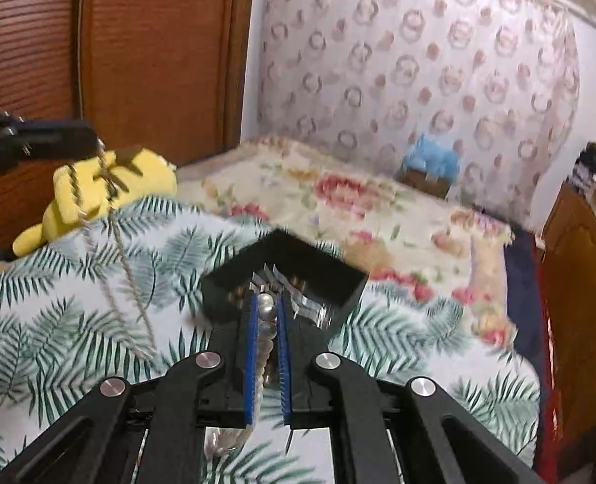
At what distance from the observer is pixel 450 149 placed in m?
1.830

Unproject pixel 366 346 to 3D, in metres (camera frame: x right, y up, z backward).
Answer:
(0.077, -0.114, -0.317)

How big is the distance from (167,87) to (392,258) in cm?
101.2

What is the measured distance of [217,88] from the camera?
4.077 feet

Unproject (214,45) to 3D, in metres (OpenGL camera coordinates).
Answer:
(-0.345, 0.851, -1.090)

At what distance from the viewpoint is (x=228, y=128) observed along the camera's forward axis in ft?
4.699

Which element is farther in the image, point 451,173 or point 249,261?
point 451,173

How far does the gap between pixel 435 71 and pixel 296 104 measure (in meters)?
1.054

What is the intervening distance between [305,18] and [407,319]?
7.154 ft

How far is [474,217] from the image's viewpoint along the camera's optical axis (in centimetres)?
122.7

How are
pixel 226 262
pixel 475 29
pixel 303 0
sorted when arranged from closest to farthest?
pixel 226 262 → pixel 475 29 → pixel 303 0

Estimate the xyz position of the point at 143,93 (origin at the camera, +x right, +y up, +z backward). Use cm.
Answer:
(-53.9, 52.6, -89.2)

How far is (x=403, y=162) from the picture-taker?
2018 mm

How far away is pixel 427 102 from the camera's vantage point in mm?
1752

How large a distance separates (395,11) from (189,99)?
4.862ft

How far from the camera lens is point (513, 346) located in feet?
2.181

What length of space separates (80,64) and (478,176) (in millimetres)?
2211

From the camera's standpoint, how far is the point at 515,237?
115.6 cm

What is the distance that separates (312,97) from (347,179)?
3.418 ft

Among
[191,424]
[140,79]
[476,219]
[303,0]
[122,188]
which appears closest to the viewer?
[191,424]

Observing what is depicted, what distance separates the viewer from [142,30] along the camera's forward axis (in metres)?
0.749

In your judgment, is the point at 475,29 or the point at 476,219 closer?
the point at 476,219
